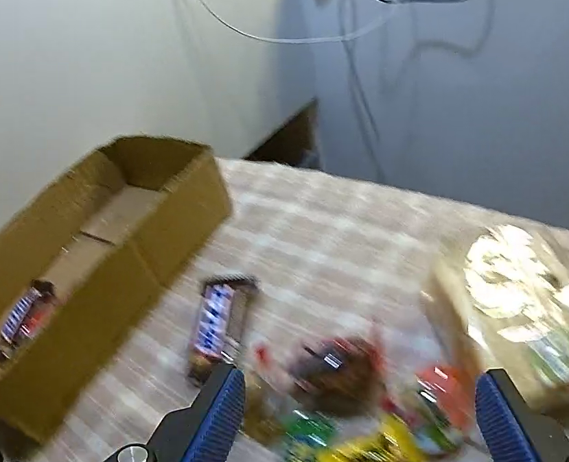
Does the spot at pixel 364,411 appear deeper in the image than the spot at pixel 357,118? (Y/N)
N
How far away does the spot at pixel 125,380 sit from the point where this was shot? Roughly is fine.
26 cm
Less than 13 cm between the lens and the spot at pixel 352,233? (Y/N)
N
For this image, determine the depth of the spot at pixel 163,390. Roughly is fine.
24 cm
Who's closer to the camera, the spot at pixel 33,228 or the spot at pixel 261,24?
the spot at pixel 33,228
